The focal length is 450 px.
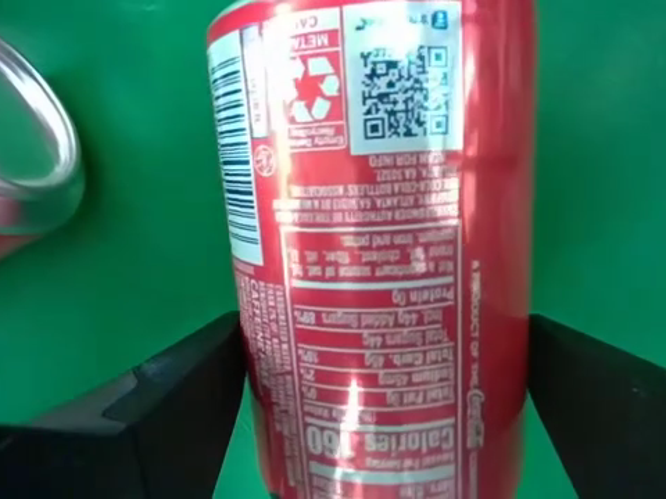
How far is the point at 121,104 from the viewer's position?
12.6cm

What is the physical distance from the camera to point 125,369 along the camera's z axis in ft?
0.484

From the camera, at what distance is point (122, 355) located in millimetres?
146

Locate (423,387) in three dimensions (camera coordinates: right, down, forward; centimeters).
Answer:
(1.5, 2.3, 7.5)

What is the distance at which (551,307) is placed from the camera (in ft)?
0.395

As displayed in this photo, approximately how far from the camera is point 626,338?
0.389 feet

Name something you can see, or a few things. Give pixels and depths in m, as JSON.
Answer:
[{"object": "red can", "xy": [382, 236], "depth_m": 0.071}]

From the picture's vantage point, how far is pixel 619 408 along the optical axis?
0.230ft

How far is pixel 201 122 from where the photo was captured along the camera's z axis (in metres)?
0.124

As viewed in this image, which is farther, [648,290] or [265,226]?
[648,290]

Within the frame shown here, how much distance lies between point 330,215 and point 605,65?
0.080 meters

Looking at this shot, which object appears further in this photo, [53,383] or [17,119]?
[53,383]

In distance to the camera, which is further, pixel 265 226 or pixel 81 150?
pixel 81 150

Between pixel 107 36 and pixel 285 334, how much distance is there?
0.098 metres

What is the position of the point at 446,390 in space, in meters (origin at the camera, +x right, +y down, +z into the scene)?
(0.019, 0.024, 0.076)

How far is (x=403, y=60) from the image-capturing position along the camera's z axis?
0.066 meters

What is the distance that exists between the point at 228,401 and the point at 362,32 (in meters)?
0.071

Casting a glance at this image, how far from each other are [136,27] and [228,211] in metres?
0.068
